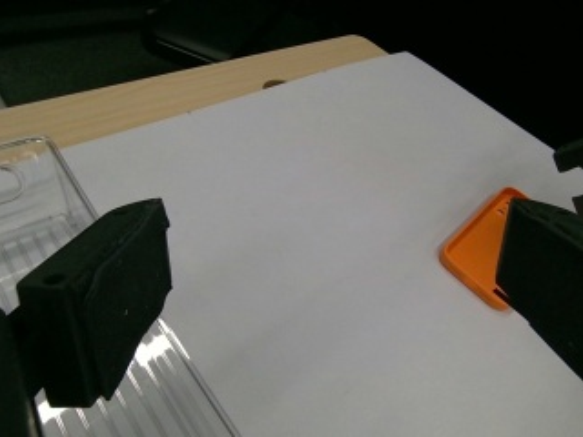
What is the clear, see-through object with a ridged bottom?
A clear plastic tray
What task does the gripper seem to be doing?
Reaching to pick up an orange object
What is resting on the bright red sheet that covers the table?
The sheet covering the table is white, not red, and an orange object and a clear container are on it.
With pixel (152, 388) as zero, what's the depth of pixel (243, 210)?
4.1 inches
